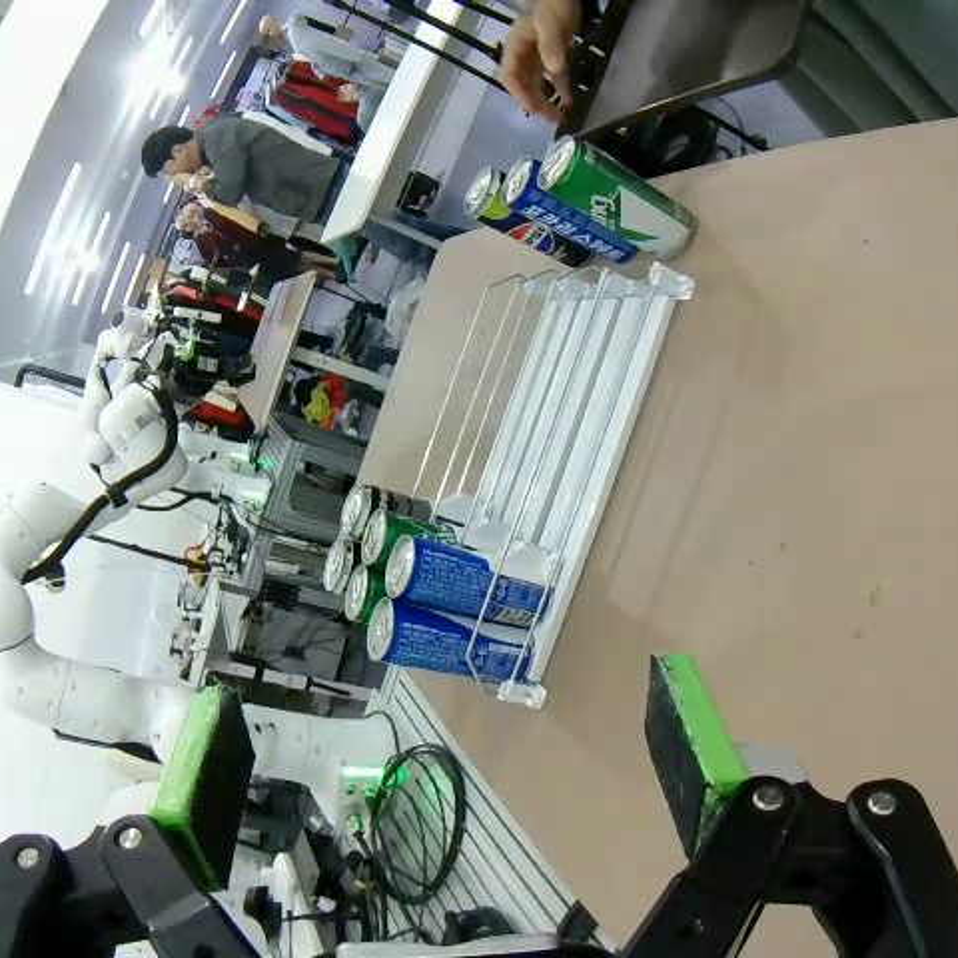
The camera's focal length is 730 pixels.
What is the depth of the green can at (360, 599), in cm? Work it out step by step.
True size: about 4.9 cm
Edge pixels: (351, 620), (375, 571)
Apparent size = sqrt((375 - 351)^2 + (620 - 571)^2) = 55 px
Distance = focal length * true size / apparent size = 730 * 4.9 / 55 = 65.0 cm
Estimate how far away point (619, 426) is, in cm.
59.1
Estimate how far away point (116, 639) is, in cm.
283.7
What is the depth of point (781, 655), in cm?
39.7
